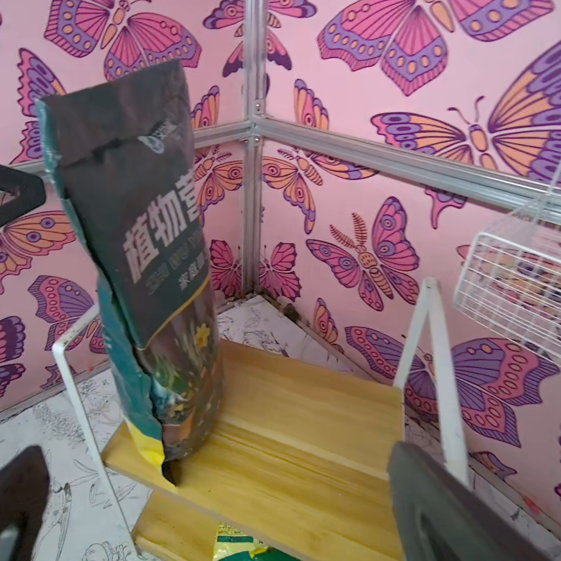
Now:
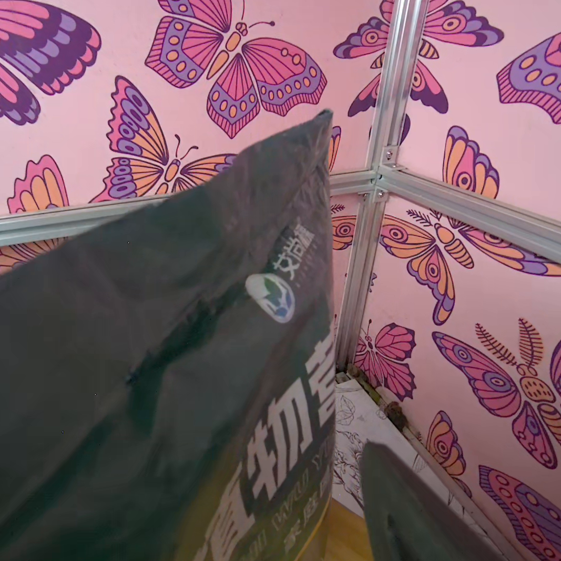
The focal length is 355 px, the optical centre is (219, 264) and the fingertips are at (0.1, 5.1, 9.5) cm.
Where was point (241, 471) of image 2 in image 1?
[145, 219]
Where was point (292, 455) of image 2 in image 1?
[175, 230]
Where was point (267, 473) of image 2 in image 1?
[162, 232]
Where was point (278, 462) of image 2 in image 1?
[167, 229]
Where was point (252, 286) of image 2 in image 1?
[141, 138]
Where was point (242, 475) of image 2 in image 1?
[147, 222]
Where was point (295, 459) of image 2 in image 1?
[177, 233]
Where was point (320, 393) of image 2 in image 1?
[187, 202]
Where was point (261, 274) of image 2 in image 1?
[146, 136]
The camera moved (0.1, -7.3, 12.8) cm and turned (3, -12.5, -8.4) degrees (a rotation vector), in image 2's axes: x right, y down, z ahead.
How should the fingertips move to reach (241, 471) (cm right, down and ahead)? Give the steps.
Same point in image 1: (145, 219)
Lens distortion: small
Corrected for the turn = (145, 219) rotated by (-3, 12.5, 8.4) degrees = (229, 234)
Disparity in y = 234 - 471 = -237 px
Pixels from centre = 234 - 264 = -30 px
Depth = (focal length · move down - pixels from centre · move ahead) / disparity = (355 · (-7.3) - (-30) · 12.8) / (-237) = (-2591.5 - (-384)) / (-237) = -2207.5 / (-237) = 9.3 cm
Right of the camera ≈ 0.6 cm
Down from the camera ≈ 5.1 cm
From the fingertips = (right, down, depth) - fingertips = (0.6, 5.1, 9.3) - (0.1, 5.1, 9.5) = (0.5, 0.0, -0.2) cm
If I closed now, would that point be between the fingertips? yes
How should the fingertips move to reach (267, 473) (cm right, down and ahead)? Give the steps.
Same point in image 1: (162, 232)
Lens distortion: small
Corrected for the turn = (162, 232) rotated by (-3, 12.5, 8.4) degrees = (244, 249)
Disparity in y = 249 - 473 = -224 px
Pixels from centre = 249 - 264 = -15 px
Depth = (focal length · move down - pixels from centre · move ahead) / disparity = (355 · (-7.3) - (-15) · 12.8) / (-224) = (-2591.5 - (-192)) / (-224) = -2399.5 / (-224) = 10.7 cm
Right of the camera ≈ 1.5 cm
Down from the camera ≈ 5.9 cm
From the fingertips = (right, down, depth) - fingertips = (1.5, 5.9, 10.7) - (0.1, 5.1, 9.5) = (1.4, 0.8, 1.2) cm
If I closed now, would that point be between the fingertips? maybe
